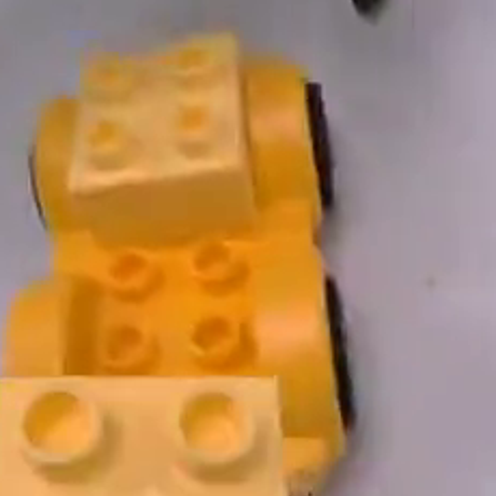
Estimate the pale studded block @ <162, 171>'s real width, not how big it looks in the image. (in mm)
Maybe 33 mm.

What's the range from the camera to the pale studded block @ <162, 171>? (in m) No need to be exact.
Estimated at 0.15 m.

